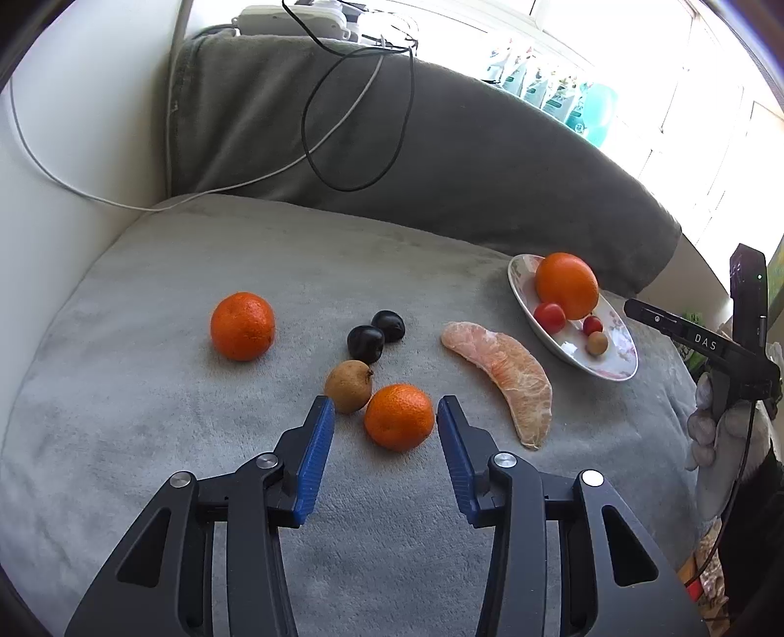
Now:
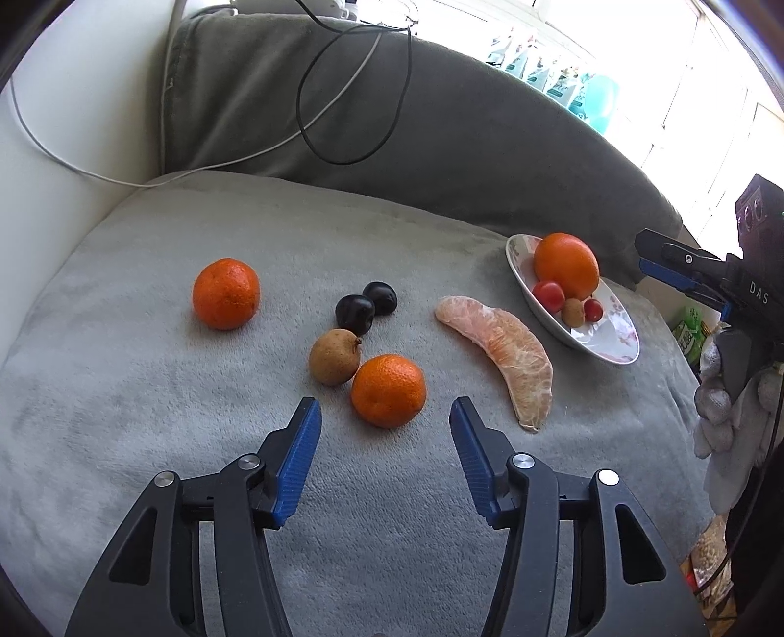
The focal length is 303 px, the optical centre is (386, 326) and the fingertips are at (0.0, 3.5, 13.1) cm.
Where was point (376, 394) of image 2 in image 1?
[388, 421]
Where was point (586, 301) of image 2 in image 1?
[586, 319]
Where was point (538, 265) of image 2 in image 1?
[540, 285]
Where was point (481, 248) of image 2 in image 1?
[483, 268]
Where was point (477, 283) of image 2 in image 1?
[481, 305]
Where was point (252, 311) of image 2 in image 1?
[269, 344]
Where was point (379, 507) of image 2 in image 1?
[393, 523]
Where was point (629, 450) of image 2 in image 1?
[627, 461]
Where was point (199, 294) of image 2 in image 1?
[217, 328]
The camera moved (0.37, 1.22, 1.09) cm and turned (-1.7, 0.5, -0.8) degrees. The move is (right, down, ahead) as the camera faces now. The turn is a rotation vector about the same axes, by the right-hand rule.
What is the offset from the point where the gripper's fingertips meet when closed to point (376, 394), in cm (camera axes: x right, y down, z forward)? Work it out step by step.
Match in image 1: (388, 421)
Lens distortion: too large to triangulate
Estimated depth ≈ 13.2 cm
Right of the camera = (x - centre x) · depth / focal length = (376 - 386) · 13.2 / 303 = -0.4 cm
Down from the camera = (y - centre y) · depth / focal length = (394 - 326) · 13.2 / 303 = 3.0 cm
From the fingertips = (right, down, depth) - fingertips = (-0.4, 3.0, 13.2) - (0.0, 3.5, 13.1) = (-0.4, -0.5, 0.1) cm
Between the fingers? yes
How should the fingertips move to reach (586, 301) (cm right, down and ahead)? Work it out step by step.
Match in image 1: (586, 319)
Lens distortion: too large to triangulate
Estimated depth ≈ 27.3 cm
Right of the camera ≈ 21.6 cm
Down from the camera ≈ -2.6 cm
From the fingertips = (right, down, depth) - fingertips = (21.6, -2.6, 27.3) - (0.0, 3.5, 13.1) = (21.6, -6.1, 14.2) cm
Between the fingers? no
